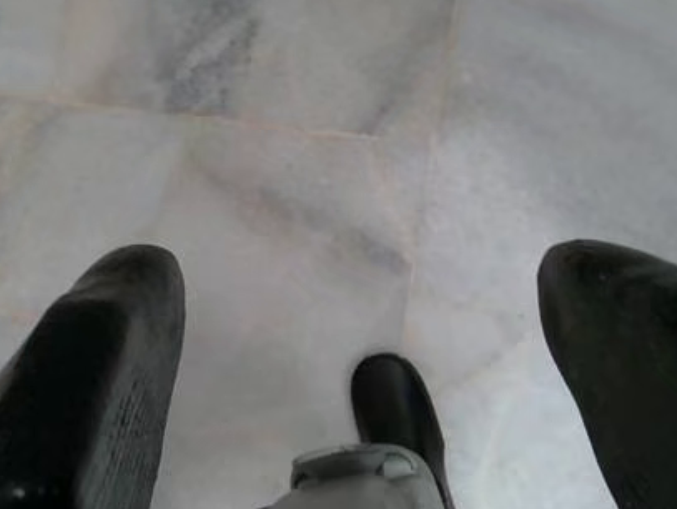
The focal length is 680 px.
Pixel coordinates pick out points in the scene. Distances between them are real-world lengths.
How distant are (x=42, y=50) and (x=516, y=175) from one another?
53.8 cm

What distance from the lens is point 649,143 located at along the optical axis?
66.9cm

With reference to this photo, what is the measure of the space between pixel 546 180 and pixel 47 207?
51.7 cm

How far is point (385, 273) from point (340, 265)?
4.5 centimetres

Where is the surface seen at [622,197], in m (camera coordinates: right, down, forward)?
(0.269, -0.055, 0.664)

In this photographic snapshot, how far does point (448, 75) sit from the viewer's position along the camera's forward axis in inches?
27.13

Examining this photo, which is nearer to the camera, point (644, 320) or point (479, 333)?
point (644, 320)

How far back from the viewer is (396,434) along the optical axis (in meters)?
0.598

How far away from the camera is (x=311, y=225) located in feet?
2.226

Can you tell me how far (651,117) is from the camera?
2.207 feet

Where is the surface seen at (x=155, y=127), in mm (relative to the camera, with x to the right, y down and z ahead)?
(-197, -136, 706)

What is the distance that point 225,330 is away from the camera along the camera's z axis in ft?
2.204

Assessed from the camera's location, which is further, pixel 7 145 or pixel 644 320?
pixel 7 145

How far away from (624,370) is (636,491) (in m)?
0.015

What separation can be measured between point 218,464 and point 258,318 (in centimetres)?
14.7

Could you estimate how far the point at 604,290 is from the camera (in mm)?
85

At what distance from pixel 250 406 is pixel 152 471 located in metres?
0.592

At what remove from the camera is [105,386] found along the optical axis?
0.061m

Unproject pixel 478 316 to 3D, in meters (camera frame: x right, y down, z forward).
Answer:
(0.131, 0.059, 0.655)

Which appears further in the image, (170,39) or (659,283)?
(170,39)

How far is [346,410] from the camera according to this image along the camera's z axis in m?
0.653
